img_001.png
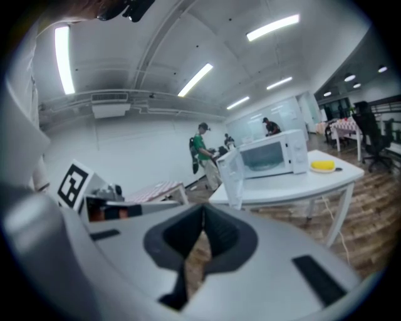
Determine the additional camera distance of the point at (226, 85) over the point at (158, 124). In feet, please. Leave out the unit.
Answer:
2.4
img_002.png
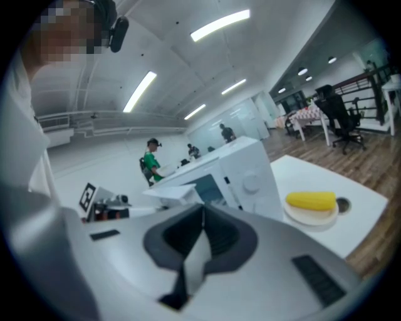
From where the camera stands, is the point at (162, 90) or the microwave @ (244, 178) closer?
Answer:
microwave @ (244, 178)
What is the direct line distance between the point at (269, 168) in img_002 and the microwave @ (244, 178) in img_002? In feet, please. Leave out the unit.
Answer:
0.2
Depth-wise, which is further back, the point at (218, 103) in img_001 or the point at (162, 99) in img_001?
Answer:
point at (218, 103) in img_001
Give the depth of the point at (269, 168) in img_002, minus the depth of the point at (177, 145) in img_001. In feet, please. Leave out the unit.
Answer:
-11.0
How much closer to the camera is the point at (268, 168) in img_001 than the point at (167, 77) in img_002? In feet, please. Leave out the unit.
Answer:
6.2
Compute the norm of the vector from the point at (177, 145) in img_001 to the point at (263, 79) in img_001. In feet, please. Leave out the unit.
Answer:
17.2
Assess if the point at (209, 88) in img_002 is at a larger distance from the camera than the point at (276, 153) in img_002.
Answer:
yes
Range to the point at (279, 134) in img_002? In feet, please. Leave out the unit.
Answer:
11.4
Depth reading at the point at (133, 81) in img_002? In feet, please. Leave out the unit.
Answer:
6.0
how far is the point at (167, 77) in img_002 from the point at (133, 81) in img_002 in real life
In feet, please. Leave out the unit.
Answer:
3.8
